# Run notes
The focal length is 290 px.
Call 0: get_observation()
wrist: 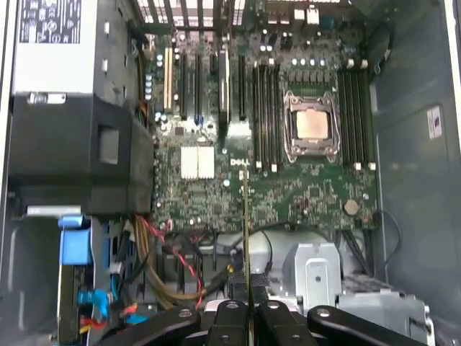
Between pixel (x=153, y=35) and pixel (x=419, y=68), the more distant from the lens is pixel (x=153, y=35).
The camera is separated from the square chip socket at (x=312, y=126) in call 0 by 39.4 cm.
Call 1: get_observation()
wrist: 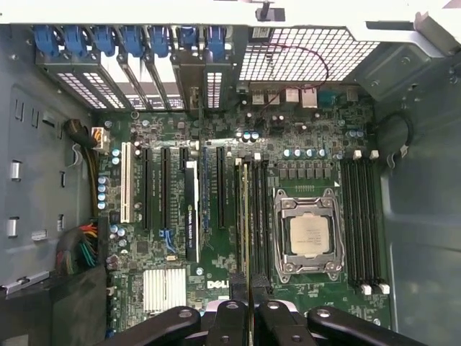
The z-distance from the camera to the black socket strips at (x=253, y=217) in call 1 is 31.7 cm.
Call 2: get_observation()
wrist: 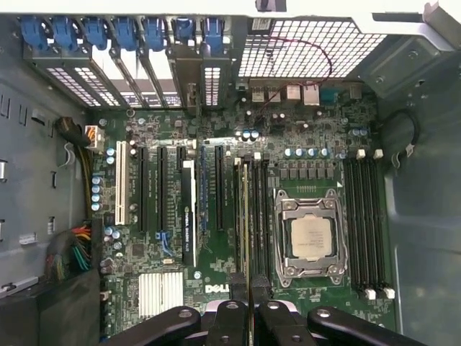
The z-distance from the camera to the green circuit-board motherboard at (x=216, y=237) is 30.4 cm.
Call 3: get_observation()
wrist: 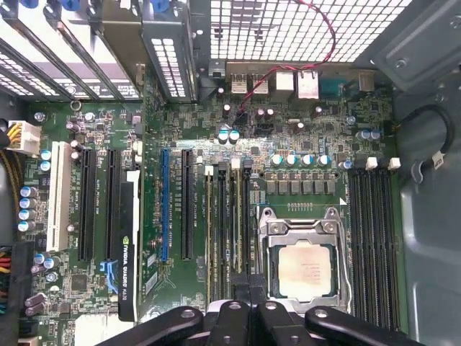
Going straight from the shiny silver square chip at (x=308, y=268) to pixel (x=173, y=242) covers 11.3 cm.
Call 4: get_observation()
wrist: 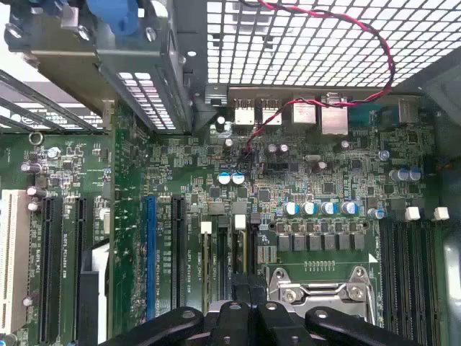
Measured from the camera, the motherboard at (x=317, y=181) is 19.8 cm away.
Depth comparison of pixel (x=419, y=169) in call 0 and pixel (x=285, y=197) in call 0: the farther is pixel (x=285, y=197) in call 0.
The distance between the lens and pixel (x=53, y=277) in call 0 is 30.2 cm.
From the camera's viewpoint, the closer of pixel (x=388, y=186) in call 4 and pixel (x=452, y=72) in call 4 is pixel (x=452, y=72) in call 4.
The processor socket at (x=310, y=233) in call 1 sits 31.4 cm from the camera.
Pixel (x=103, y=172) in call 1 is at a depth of 31.3 cm.
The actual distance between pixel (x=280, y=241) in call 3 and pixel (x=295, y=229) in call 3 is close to 1.6 cm.
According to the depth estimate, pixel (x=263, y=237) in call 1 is 31.5 cm from the camera.
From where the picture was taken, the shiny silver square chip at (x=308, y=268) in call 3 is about 23.3 cm away.
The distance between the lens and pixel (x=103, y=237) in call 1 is 29.2 cm.
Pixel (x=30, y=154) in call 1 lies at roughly 20.9 cm from the camera.
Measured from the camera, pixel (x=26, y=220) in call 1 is 20.4 cm away.
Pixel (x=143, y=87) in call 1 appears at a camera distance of 26.5 cm.
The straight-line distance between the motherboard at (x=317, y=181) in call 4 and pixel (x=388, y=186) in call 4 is 5.1 cm.
